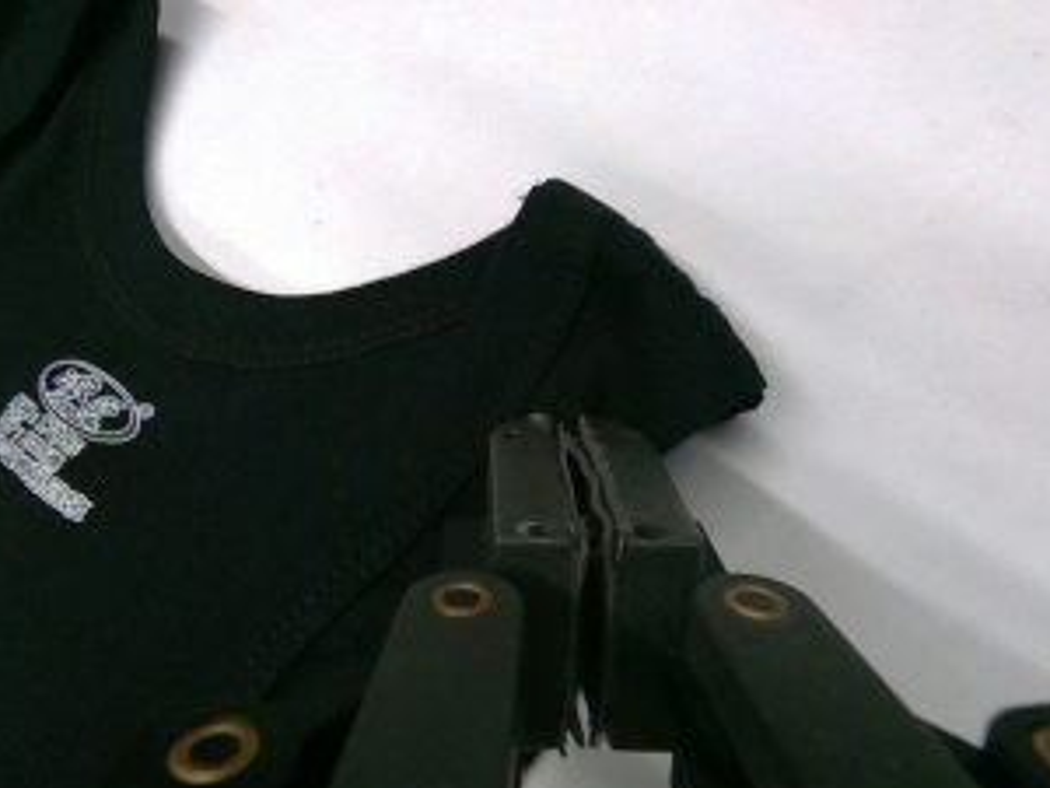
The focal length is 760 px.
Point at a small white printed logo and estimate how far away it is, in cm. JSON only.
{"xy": [85, 411], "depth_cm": 13.7}
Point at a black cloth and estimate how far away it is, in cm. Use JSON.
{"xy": [113, 467], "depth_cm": 13.1}
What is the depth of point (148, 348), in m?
0.14
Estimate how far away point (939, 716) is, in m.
0.10
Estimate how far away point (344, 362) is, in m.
0.13
